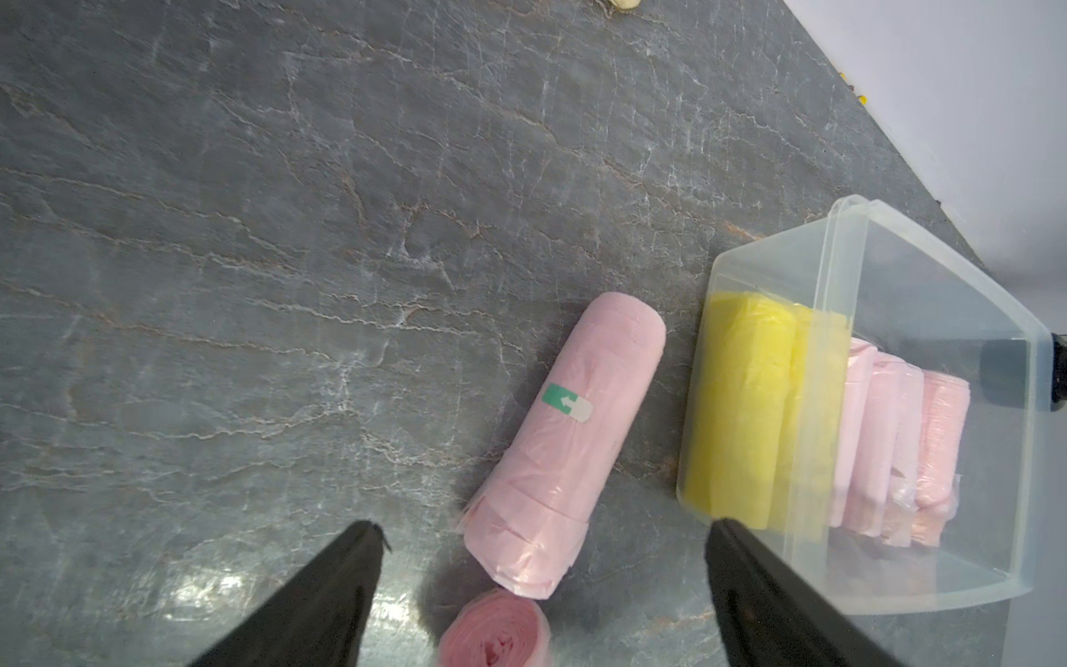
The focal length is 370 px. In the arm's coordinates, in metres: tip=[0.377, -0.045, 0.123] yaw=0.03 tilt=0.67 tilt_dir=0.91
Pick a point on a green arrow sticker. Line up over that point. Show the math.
Green arrow sticker: pixel (568, 402)
Where the gripper would land: (441, 439)
Gap right in the image ≈ 0.052 m
Gap up in the image ≈ 0.020 m
Image right, in the arm's axes = (cos(yaw), sin(yaw)) = (cos(0.03), sin(0.03)) = (1.000, 0.030)
Image up, in the arm's axes = (-sin(yaw), cos(yaw)) = (-0.030, 1.000)
Move = gap right * image right + gap up * image up = 0.052 * (1.000, 0.030) + 0.020 * (-0.030, 1.000) = (0.051, 0.022) m
Goal = tip + move = (0.377, -0.045) + (0.051, 0.022) = (0.428, -0.023) m
Length of the move = sqrt(0.051^2 + 0.022^2) = 0.056 m
Lined up before the move (within 0.02 m)? 0.056 >= 0.02, so no
